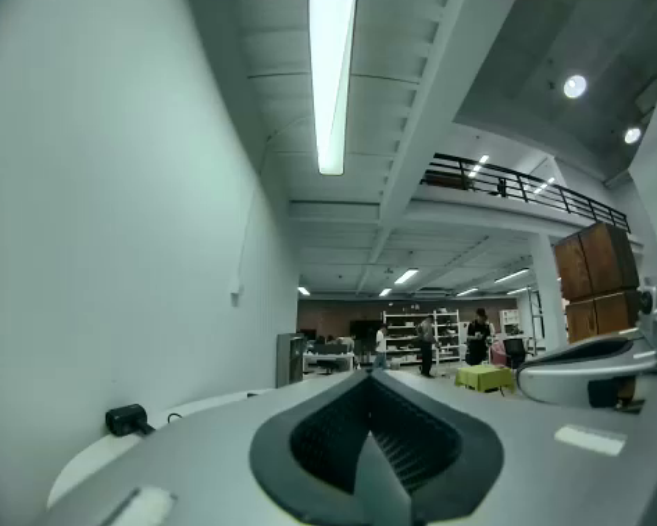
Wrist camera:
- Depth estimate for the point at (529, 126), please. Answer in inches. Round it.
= 101
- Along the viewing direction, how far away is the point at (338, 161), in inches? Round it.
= 55
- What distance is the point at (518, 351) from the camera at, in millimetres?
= 2938
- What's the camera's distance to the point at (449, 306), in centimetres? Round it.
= 510
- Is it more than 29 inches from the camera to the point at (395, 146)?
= Yes.
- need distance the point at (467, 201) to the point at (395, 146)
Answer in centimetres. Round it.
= 133
